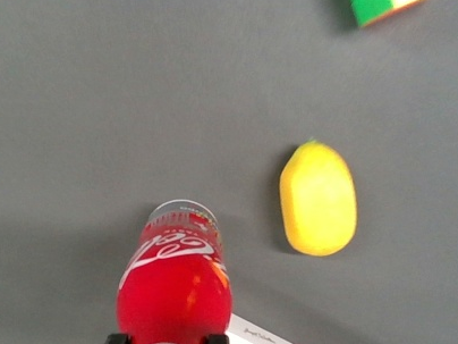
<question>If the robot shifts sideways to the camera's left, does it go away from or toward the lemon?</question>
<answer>Away from</answer>
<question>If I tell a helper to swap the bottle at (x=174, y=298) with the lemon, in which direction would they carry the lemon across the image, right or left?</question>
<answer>Left</answer>
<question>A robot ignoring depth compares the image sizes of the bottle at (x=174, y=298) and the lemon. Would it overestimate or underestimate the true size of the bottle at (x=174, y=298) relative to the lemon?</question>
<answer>Overestimate</answer>
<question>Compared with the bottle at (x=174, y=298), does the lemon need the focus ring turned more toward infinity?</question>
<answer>Yes</answer>
